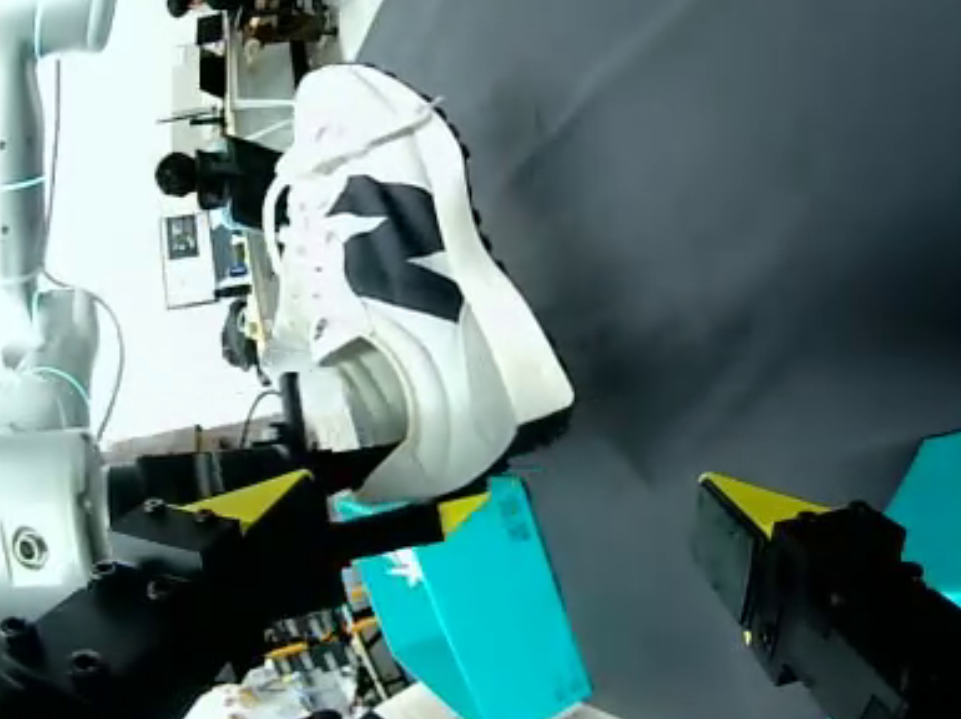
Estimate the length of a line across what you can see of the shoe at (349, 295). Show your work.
Actual size ≈ 12.8 cm
Edge pixels: (279, 329), (480, 235)
Apparent size = √((480 - 279)² + (329 - 235)²) = 222 px
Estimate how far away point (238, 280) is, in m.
2.678
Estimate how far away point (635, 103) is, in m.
0.344
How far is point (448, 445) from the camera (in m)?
0.255
